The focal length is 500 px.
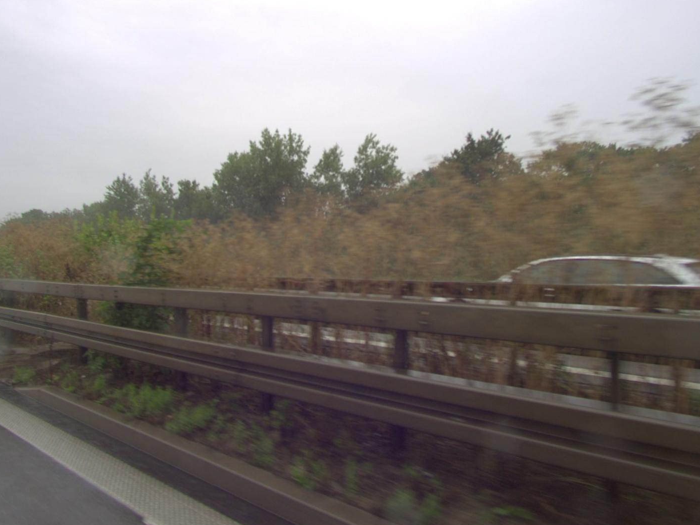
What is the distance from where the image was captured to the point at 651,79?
10.5 feet

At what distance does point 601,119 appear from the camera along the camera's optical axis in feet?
11.0

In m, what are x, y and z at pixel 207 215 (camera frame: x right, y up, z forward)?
(-14.47, 4.61, 49.59)

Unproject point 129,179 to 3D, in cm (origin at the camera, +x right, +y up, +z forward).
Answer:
(-2744, 998, 5998)

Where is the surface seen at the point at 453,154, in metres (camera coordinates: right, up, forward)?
(6.48, 6.68, 32.00)

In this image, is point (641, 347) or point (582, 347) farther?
point (582, 347)

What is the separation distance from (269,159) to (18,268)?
32.7 m

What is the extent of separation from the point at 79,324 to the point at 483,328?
9.28m

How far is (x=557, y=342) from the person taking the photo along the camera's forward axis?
8.85 ft

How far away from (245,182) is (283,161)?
614 centimetres

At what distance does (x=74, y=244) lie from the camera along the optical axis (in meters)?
9.80

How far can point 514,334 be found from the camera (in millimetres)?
2782

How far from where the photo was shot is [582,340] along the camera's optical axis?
2.60 m

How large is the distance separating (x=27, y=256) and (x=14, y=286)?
1889mm

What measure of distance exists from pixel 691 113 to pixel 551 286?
1213 millimetres

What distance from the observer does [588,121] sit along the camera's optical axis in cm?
333

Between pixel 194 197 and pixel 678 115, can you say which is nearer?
pixel 678 115

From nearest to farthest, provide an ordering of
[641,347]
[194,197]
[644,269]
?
[641,347]
[644,269]
[194,197]

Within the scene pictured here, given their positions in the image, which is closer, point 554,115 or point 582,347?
point 582,347

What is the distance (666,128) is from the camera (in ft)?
10.5

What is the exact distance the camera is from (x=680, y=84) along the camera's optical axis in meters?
3.12

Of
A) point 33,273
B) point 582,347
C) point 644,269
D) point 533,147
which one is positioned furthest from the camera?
point 33,273

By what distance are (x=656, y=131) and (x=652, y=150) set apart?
0.90ft
